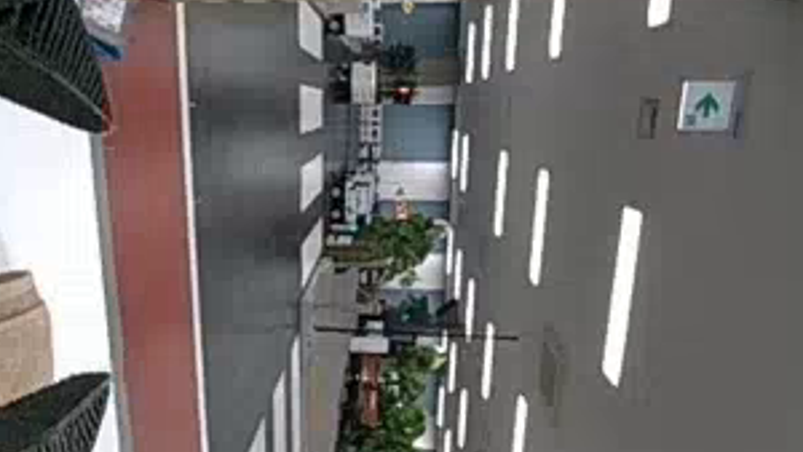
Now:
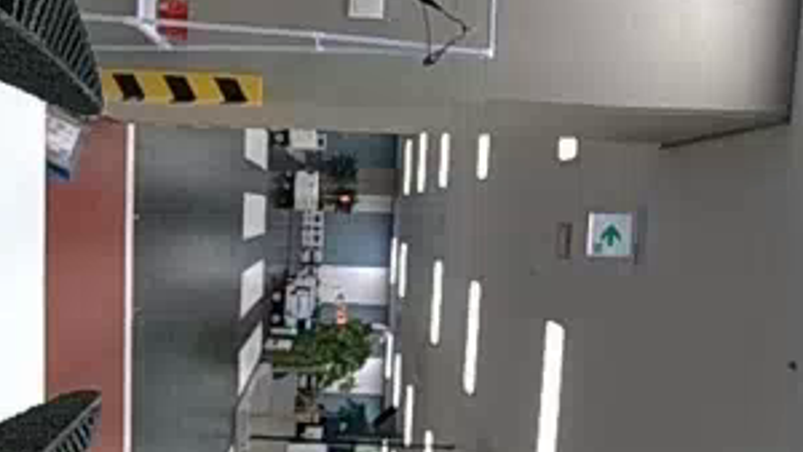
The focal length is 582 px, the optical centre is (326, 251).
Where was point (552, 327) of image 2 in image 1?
[629, 212]
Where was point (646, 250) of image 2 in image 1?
[747, 122]
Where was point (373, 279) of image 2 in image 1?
[433, 174]
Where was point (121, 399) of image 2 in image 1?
[189, 293]
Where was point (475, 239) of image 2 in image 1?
[544, 125]
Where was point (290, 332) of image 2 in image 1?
[350, 228]
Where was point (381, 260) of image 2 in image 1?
[441, 155]
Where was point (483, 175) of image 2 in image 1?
[556, 53]
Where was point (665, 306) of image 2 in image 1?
[766, 181]
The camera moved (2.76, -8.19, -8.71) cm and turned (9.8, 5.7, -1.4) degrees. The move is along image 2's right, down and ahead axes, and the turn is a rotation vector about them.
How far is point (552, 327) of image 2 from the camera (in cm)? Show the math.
Same point in image 1: (629, 212)
Lens distortion: small
Without the rotation = (629, 212) rotated by (-9.8, -5.7, 1.4) degrees = (559, 318)
Disparity in y = 318 - 327 = -9 px, too small to triangulate
Estimated depth ≈ 411.5 cm
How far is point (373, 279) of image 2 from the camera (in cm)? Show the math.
Same point in image 1: (433, 174)
Lens distortion: small
Without the rotation = (433, 174) rotated by (-9.8, -5.7, 1.4) degrees = (374, 276)
Disparity in y = 276 - 279 = -3 px, too small to triangulate
Estimated depth ≈ 1226.4 cm
